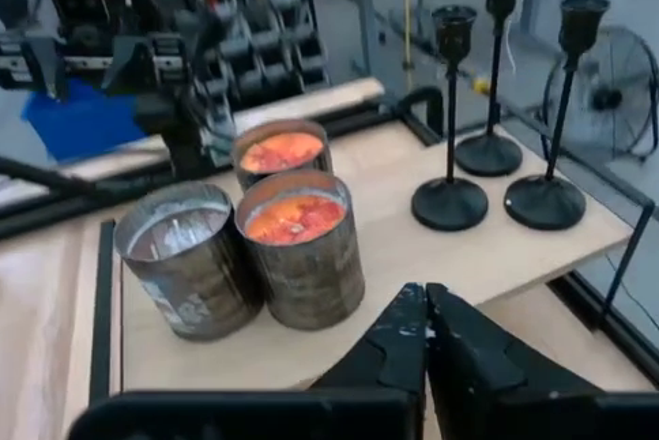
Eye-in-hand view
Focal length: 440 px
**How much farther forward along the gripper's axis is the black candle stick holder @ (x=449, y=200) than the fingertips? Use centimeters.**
That'd be 28cm.

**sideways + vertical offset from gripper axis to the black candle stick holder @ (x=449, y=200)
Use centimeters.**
Shift 5cm to the right and 6cm down.

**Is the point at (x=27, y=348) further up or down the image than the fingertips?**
The point at (x=27, y=348) is further down in the image.

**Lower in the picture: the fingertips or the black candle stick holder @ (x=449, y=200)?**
In the picture, the fingertips appear lower than the black candle stick holder @ (x=449, y=200).

